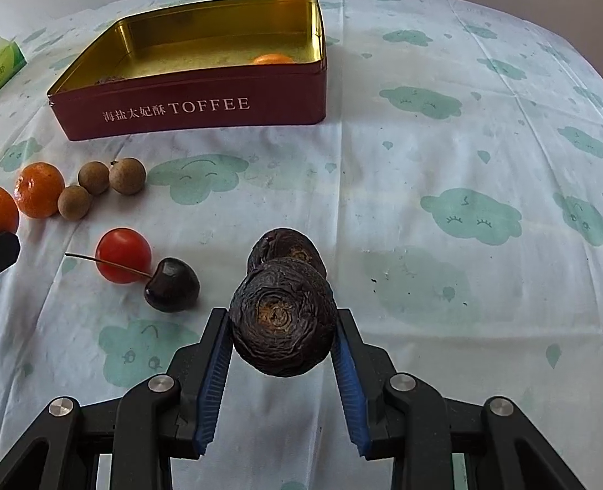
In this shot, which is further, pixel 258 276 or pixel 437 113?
pixel 437 113

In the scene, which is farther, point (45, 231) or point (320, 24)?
point (320, 24)

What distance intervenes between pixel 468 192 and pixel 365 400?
0.594 ft

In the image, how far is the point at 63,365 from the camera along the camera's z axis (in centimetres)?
14.5

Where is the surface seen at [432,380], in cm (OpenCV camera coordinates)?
(6.3, 6.5, 14.5)

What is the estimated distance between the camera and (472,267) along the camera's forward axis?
0.177m

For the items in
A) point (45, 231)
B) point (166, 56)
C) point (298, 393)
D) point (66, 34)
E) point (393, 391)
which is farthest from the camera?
point (66, 34)

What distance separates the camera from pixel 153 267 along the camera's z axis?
17.9 centimetres

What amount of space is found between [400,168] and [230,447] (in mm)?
192

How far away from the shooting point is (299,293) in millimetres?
105

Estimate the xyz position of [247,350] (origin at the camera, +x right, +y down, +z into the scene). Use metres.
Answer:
(-0.017, 0.033, 0.103)

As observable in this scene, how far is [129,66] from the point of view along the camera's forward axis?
1.032 ft

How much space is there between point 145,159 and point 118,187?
40 millimetres

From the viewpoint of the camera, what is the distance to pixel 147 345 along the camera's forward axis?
155 millimetres

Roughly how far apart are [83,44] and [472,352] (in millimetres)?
601

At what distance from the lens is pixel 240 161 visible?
222mm

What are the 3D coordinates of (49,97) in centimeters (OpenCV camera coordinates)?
(-20.5, -12.0, 20.4)

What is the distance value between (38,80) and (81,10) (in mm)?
516

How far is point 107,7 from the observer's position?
473 millimetres

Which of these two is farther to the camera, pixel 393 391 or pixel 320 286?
pixel 320 286

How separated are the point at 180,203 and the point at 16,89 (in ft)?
1.339

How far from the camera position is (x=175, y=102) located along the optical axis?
22.2 centimetres

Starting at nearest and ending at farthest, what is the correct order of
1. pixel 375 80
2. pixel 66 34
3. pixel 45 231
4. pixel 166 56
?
pixel 45 231 → pixel 375 80 → pixel 166 56 → pixel 66 34
